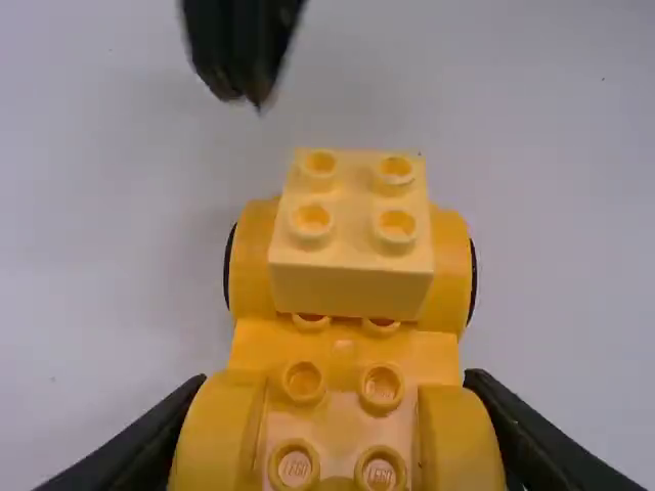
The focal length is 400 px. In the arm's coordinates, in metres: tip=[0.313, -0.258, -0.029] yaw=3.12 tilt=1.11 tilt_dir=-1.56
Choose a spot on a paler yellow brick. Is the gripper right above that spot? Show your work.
Paler yellow brick: at (350, 240)
Spot straight below the gripper: (338, 394)
Offset right in the image ≈ 0.005 m
Offset up in the image ≈ 0.019 m
Image right, in the arm's axes = (cos(yaw), sin(yaw)) = (cos(3.12), sin(3.12)) = (-1.000, 0.022)
Image up, in the arm's axes = (-sin(yaw), cos(yaw)) = (-0.022, -1.000)
Move = offset right · image right + offset up · image up = 0.005 · (-1.000, 0.022) + 0.019 · (-0.022, -1.000) = (-0.005, -0.019) m
New position = tip + move = (0.313, -0.258) + (-0.005, -0.019) = (0.308, -0.277) m
Length of the move = √((-0.005)² + (-0.019)²) = 0.01965 m
Lined up (within 0.02 m)? 0.01965 < 0.02, so yes
